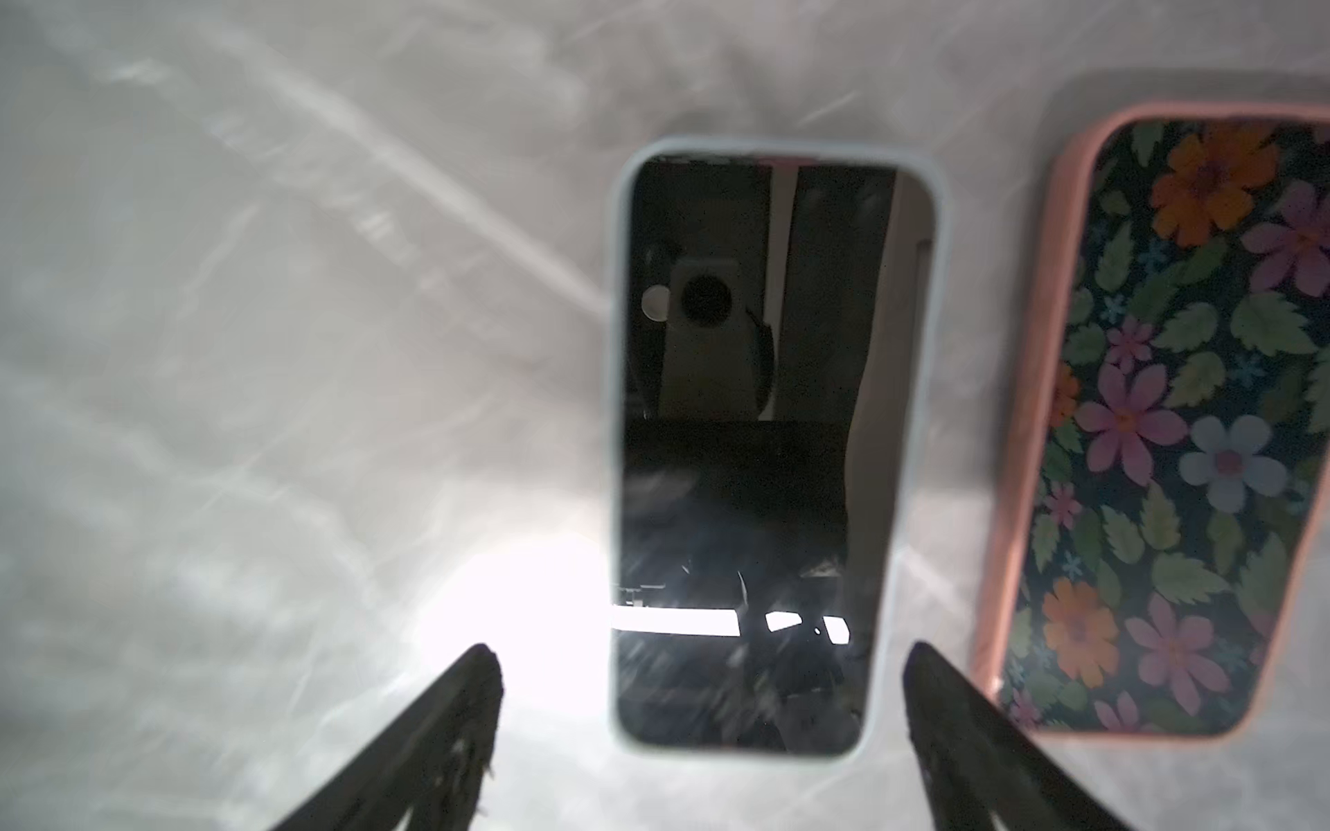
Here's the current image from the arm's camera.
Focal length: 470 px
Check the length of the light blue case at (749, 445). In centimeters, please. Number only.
16.2
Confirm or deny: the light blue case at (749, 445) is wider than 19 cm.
no
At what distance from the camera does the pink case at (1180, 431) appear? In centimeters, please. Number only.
11.6
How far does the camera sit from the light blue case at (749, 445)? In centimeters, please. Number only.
12.4
